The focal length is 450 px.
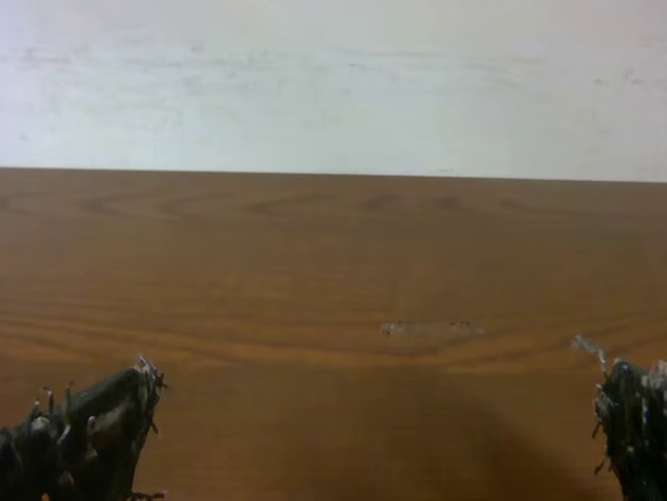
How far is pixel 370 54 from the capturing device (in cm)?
52.6

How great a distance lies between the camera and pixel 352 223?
49.1cm

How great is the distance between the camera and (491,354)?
323 mm

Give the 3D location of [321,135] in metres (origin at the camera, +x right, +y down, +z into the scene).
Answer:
(-0.014, -0.147, 0.581)

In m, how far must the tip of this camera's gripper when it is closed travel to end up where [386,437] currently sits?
0.19

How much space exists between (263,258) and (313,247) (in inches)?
1.97

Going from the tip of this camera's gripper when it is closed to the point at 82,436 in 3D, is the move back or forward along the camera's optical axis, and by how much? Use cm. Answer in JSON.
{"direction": "back", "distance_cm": 2.0}

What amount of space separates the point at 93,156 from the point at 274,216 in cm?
29.4

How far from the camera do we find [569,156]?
563 mm

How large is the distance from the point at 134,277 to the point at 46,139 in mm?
332

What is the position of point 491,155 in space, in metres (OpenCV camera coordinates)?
(0.206, -0.124, 0.572)

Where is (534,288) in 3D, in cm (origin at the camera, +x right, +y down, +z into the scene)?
(17.8, 3.4, 38.6)

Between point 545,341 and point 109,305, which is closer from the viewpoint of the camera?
point 545,341

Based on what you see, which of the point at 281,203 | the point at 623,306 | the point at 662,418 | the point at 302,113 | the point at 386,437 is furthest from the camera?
the point at 302,113

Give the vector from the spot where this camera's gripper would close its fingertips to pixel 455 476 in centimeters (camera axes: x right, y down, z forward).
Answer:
(6.2, 9.2, 15.2)

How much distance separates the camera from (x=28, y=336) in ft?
1.17

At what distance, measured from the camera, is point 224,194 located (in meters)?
0.56

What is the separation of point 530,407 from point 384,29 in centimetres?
42.7

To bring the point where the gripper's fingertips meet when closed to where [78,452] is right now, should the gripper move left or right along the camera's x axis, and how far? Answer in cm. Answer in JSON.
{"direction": "left", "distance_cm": 4.7}

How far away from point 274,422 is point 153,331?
0.13m

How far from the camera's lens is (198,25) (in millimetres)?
530

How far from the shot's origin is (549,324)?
1.134ft

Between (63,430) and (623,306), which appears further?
(623,306)

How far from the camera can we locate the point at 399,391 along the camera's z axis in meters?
0.30

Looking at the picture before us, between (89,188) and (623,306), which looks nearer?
(623,306)

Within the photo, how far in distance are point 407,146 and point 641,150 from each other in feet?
0.99

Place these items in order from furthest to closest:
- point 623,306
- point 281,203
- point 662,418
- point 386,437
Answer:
point 281,203 → point 623,306 → point 386,437 → point 662,418
